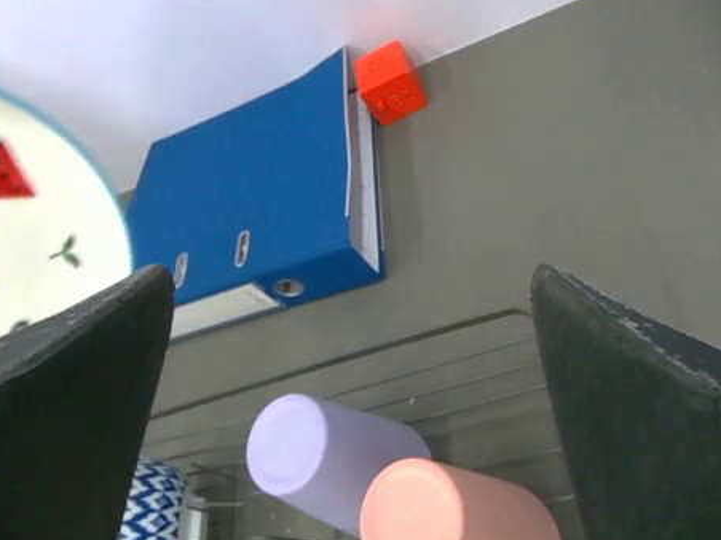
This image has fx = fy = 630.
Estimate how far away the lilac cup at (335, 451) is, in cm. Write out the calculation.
Real size ≈ 6.6 cm
Opposite edges: (306, 511), (356, 412)
Size in pixels = √((356 − 306)² + (511 − 412)²) = 111 px
Depth = focal length × real size / size in pixels = 630 × 6.6 / 111 = 37.5 cm
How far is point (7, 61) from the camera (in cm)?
74.3
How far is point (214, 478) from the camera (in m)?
0.579
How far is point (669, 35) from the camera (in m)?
0.600
